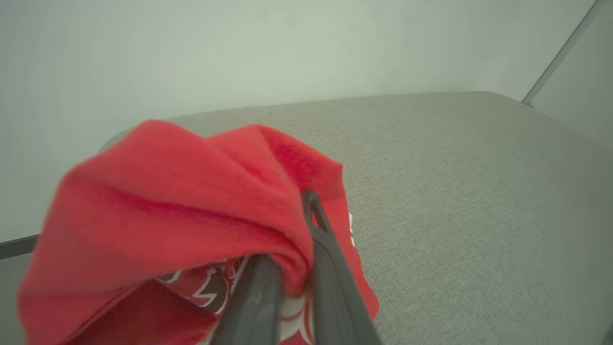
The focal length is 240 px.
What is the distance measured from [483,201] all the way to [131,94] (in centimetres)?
53.0

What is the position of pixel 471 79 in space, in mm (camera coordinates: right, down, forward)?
(422, -281, 585)

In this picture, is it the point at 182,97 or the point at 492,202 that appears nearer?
the point at 492,202

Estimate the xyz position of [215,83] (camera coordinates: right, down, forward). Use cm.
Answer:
(-15.4, -18.1, 40.1)

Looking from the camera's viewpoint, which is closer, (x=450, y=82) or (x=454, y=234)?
(x=454, y=234)

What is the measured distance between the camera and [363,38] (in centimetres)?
42.4

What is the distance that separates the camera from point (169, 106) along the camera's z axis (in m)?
0.402

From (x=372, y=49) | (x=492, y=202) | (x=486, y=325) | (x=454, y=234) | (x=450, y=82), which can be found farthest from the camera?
(x=450, y=82)

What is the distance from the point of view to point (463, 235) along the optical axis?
0.240 metres

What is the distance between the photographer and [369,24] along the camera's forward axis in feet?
1.337

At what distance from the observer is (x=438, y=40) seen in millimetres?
473

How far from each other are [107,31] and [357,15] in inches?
14.72

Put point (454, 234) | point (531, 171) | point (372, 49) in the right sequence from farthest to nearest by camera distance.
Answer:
point (372, 49) → point (531, 171) → point (454, 234)

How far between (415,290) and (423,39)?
0.491 metres

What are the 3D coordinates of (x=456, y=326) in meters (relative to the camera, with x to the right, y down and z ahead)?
(0.119, 0.108, 0.180)

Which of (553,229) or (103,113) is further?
(103,113)

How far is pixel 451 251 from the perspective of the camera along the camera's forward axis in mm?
224

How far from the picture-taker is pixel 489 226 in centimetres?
25.6

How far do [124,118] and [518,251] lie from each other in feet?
1.922

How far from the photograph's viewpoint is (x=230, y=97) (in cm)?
42.7

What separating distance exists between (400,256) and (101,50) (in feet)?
1.509

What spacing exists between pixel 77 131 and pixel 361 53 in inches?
20.37

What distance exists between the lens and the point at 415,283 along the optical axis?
197 mm
